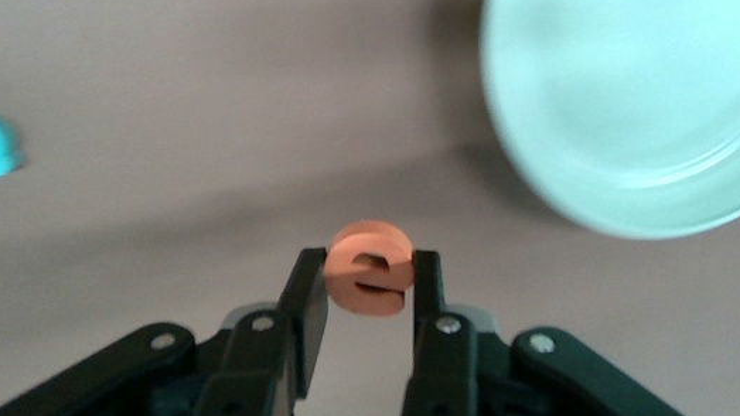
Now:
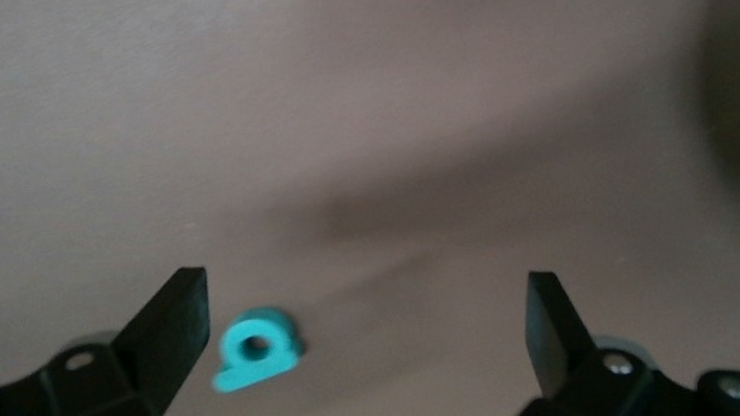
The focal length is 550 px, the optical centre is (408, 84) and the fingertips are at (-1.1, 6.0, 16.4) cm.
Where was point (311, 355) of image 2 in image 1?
[27, 171]
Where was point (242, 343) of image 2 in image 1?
out of view
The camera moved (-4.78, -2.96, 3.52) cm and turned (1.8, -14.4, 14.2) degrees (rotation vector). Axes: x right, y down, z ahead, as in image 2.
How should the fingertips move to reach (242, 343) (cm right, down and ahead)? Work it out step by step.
Same point in image 1: out of view, so can't triangulate
Depth by eye ≈ 20.0 cm
Right of the camera = (x - centre x) × depth / focal length = (242 - 408) × 20.0 / 550 = -6.0 cm
Down from the camera = (y - centre y) × depth / focal length = (343 - 84) × 20.0 / 550 = 9.4 cm
From the fingertips = (right, down, depth) - fingertips = (-6.0, 9.4, 20.0) - (-1.1, 6.0, 16.4) = (-4.9, 3.4, 3.6) cm
Is that point where the fingertips would close? no
